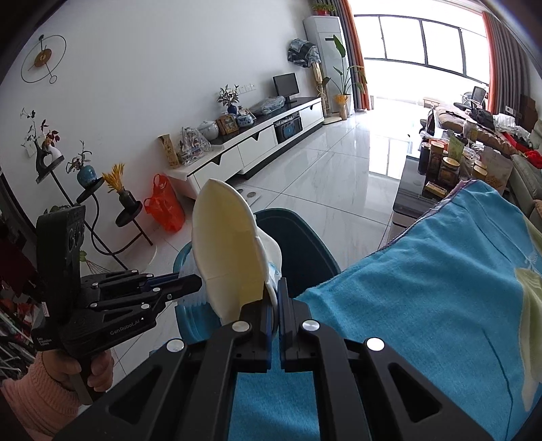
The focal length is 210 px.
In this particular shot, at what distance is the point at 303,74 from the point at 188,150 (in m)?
2.066

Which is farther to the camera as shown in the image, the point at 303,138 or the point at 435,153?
the point at 303,138

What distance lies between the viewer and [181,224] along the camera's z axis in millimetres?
1494

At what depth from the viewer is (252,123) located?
1.670 m

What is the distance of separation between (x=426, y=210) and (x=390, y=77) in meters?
4.061

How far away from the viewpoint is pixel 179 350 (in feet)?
0.207

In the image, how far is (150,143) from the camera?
4.251 feet

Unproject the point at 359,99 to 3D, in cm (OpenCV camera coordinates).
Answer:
(136.8, -212.3, 255.7)

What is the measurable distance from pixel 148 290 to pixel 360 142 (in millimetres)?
2290

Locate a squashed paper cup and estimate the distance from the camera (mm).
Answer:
(230, 251), 115 mm

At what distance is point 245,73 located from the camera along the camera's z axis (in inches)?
65.01

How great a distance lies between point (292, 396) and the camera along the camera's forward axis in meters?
0.101

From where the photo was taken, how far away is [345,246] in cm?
106.4

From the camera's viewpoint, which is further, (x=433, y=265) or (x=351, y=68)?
(x=351, y=68)

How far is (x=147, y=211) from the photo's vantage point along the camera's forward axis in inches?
51.67

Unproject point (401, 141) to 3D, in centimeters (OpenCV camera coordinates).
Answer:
(145.0, -105.1, 185.2)

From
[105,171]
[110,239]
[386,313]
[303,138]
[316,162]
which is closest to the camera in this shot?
[386,313]

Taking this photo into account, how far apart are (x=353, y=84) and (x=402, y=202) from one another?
2.867 meters
